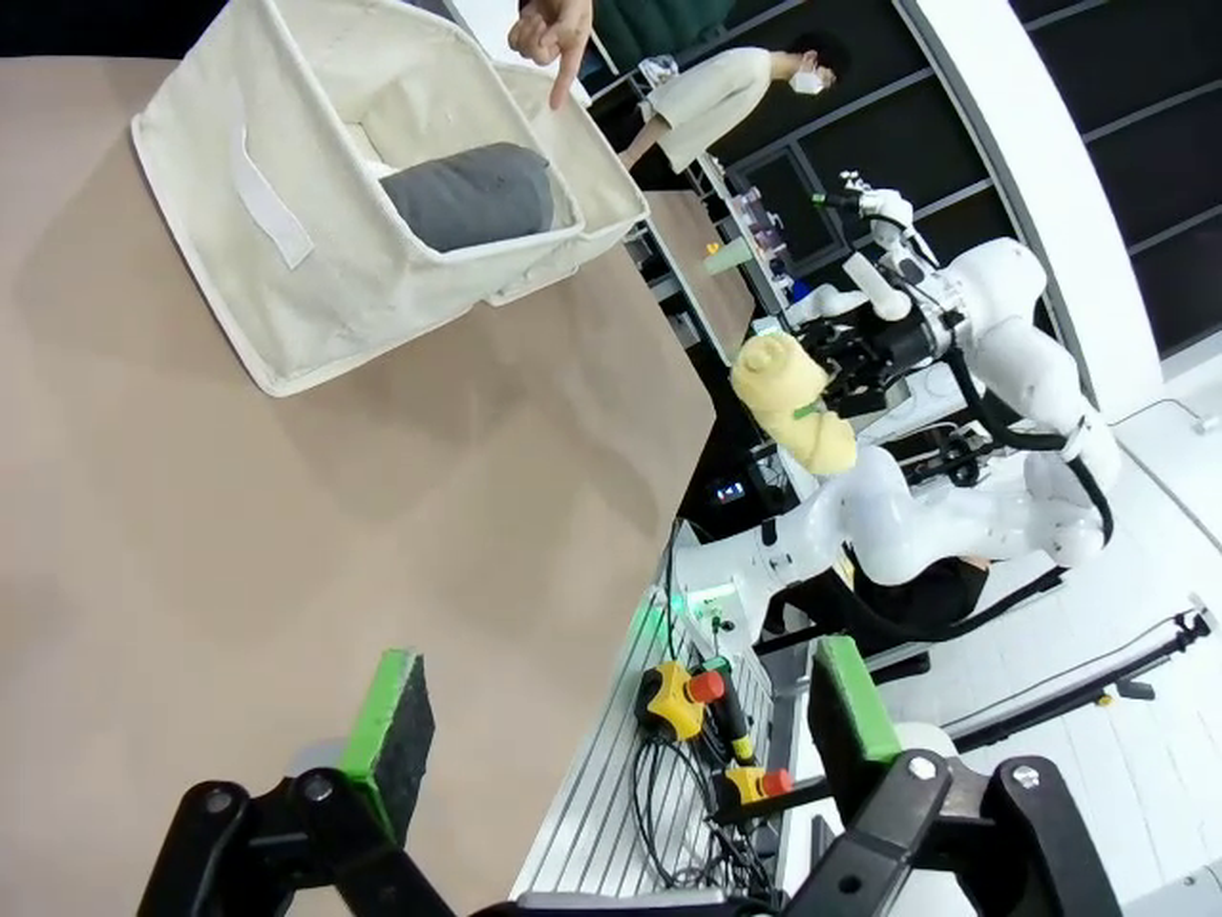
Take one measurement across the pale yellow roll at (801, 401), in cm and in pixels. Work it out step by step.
Real size: about 8.6 cm
Edges: (767, 432), (827, 379)
Size in pixels = sqrt((827 - 767)^2 + (432 - 379)^2) = 80 px
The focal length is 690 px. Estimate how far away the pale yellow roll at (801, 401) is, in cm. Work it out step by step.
Distance = focal length * real size / size in pixels = 690 * 8.6 / 80 = 74.2 cm
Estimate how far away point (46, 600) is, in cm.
21.3
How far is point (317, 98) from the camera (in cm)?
28.5
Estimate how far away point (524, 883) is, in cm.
55.2
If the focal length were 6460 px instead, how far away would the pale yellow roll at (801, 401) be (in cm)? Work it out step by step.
Distance = focal length * real size / size in pixels = 6460 * 8.6 / 80 = 694.5 cm
